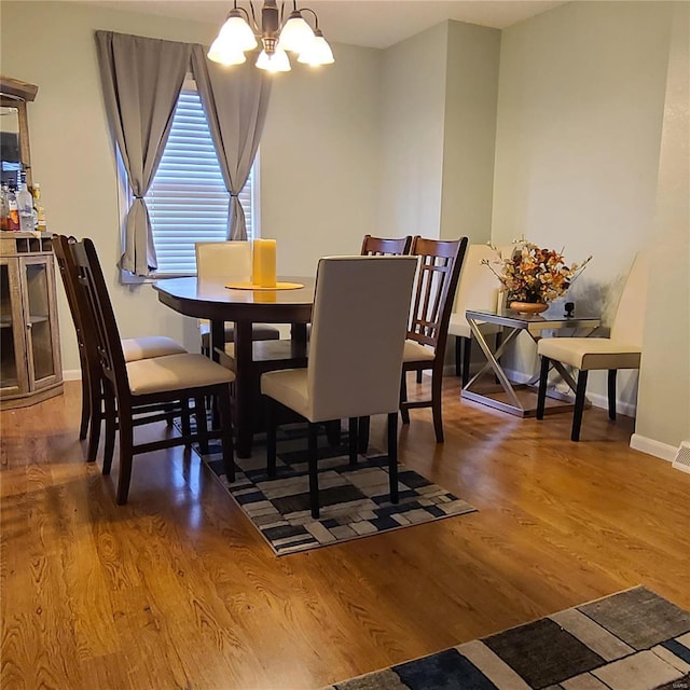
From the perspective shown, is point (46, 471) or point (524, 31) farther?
point (524, 31)

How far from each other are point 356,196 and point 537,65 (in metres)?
1.67

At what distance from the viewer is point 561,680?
5.22ft

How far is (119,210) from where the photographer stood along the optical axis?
4.58 m

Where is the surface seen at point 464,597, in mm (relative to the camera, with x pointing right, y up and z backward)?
(356, -756, -1955)

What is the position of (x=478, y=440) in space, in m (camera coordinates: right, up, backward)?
(0.69, -0.50, -3.40)

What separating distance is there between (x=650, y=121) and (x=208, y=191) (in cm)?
298

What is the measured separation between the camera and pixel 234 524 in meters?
2.39

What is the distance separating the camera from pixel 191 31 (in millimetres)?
4582

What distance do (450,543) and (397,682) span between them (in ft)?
2.48

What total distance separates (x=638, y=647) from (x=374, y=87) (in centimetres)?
459

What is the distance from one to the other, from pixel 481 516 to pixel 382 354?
28.7 inches

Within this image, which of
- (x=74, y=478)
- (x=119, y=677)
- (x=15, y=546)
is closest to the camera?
(x=119, y=677)

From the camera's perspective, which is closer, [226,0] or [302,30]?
[302,30]

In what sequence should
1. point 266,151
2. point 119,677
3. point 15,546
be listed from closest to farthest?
1. point 119,677
2. point 15,546
3. point 266,151

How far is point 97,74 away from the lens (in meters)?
4.39

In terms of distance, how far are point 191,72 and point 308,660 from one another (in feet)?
13.5

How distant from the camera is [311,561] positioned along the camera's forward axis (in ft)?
7.04

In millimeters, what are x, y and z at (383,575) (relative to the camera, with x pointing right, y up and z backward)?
(121, -729, -2070)

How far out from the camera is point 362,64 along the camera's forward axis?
17.0ft

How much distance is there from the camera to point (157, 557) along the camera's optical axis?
7.05 feet

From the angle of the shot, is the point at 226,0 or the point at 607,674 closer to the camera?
the point at 607,674

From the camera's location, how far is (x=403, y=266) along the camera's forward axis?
7.71ft
